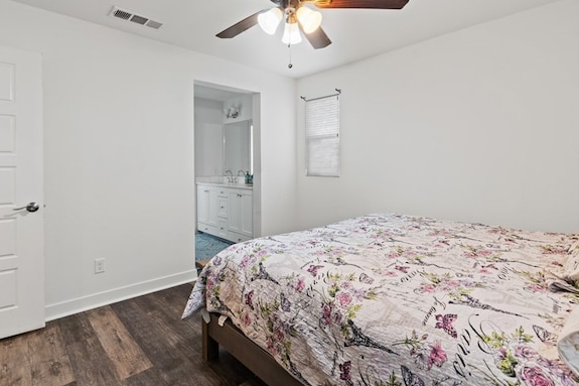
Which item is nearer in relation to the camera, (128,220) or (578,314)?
(578,314)

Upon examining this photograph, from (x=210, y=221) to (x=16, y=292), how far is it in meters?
3.28

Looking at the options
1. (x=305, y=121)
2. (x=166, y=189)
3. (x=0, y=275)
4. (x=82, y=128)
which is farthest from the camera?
(x=305, y=121)

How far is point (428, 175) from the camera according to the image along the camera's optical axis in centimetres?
316

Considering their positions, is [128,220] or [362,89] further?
[362,89]

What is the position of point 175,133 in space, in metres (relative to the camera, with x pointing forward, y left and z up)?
(3.29, 1.20, 0.62)

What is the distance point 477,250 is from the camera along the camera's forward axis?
1.74 meters

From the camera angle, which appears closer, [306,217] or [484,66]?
[484,66]

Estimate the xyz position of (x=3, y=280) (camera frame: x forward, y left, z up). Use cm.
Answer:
(226, 207, -64)

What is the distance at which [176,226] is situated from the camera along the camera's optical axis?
334cm

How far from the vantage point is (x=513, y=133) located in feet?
8.62

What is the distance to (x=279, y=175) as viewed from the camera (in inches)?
171

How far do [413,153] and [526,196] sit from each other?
1061mm

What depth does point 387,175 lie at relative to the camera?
11.5 ft

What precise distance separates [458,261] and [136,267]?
9.27ft

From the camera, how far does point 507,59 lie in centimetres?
265

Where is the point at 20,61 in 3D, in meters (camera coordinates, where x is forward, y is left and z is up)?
(2.28, 1.95, 0.95)

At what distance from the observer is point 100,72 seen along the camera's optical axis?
110 inches

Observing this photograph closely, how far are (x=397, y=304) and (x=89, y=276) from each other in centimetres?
278

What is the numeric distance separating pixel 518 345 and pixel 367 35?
9.53 feet

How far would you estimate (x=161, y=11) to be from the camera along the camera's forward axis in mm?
2558

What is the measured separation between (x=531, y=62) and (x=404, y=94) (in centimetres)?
109

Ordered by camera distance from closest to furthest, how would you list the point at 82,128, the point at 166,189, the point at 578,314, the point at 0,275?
the point at 578,314 < the point at 0,275 < the point at 82,128 < the point at 166,189
